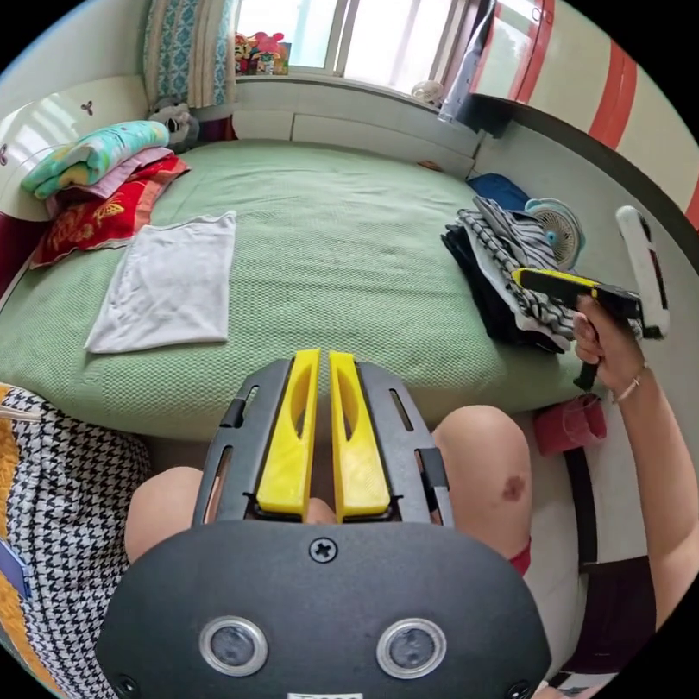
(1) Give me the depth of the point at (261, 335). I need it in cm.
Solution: 43 centimetres from the camera.
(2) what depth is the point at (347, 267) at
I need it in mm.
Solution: I'd say 550 millimetres.
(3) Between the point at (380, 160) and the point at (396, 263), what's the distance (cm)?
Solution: Looks like 126 centimetres.
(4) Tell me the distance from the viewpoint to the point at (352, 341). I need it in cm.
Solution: Roughly 44 centimetres.
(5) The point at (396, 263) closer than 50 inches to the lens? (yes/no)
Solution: Yes
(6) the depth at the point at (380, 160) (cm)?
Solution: About 133 centimetres.
